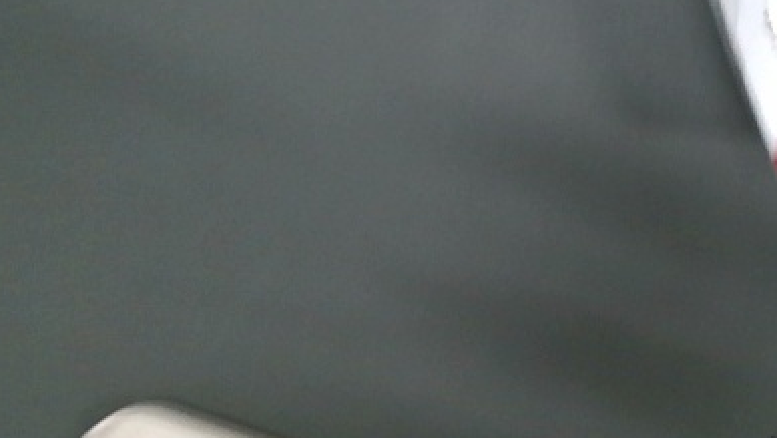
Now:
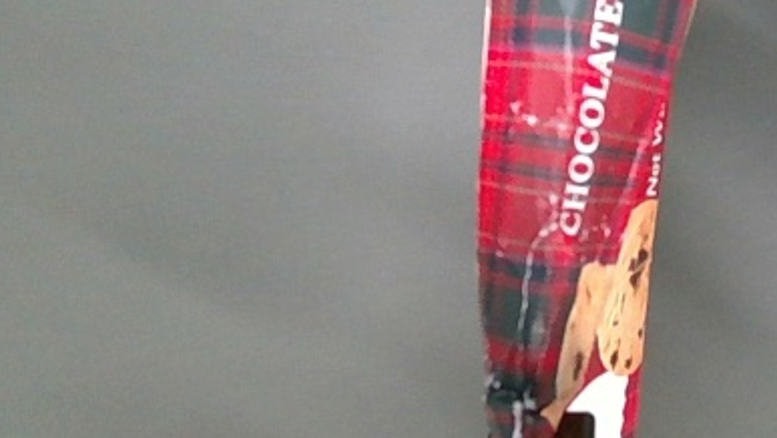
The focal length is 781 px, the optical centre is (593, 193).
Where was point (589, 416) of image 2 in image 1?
moved
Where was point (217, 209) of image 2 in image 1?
[343, 26]
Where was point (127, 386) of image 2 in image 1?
[310, 199]
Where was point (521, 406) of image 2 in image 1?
moved
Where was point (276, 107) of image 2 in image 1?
out of view
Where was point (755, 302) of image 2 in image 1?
out of view
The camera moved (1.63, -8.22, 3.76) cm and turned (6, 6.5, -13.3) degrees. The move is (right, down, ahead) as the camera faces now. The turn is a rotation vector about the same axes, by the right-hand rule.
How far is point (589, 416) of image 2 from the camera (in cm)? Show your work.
Match in image 1: it moved, so can't triangulate
Depth by eye ≈ 14.7 cm
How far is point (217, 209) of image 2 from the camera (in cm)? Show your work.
Match in image 1: (343, 26)
Lens distortion: small
Without the rotation = (343, 26) rotated by (-6, -6.5, 13.3) degrees = (286, 40)
Parallax in y = 40 - 209 = -169 px
Pixels from centre = 40 - 193 = -153 px
Depth = (focal length * move down - pixels from centre * move ahead) / parallax = (781 * (-8.22) - (-153) * 3.76) / (-169) = (-6419.82 - (-575.28)) / (-169) = -5844.54 / (-169) = 34.6 cm
